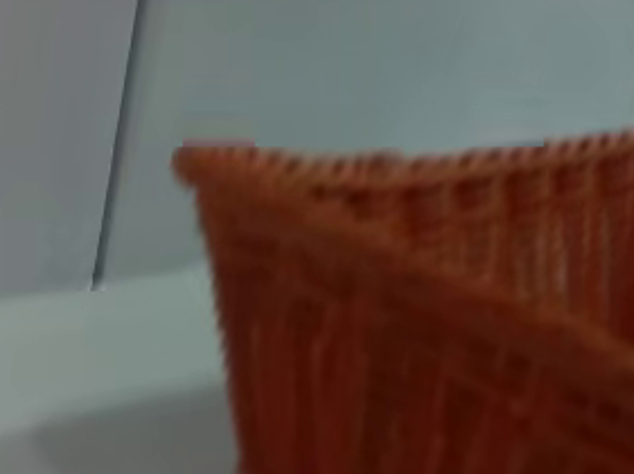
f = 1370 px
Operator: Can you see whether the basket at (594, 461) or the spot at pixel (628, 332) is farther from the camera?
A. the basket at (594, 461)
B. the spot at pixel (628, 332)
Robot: B
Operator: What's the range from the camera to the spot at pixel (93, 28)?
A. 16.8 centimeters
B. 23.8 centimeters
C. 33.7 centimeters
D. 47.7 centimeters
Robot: D
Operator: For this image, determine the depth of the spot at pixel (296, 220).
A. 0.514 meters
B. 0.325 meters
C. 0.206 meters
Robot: B
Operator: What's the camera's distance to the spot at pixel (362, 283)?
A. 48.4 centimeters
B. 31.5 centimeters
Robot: B
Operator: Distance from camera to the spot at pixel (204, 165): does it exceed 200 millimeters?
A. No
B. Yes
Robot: B
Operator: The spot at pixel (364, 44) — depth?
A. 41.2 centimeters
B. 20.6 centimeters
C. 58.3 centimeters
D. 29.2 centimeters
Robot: C
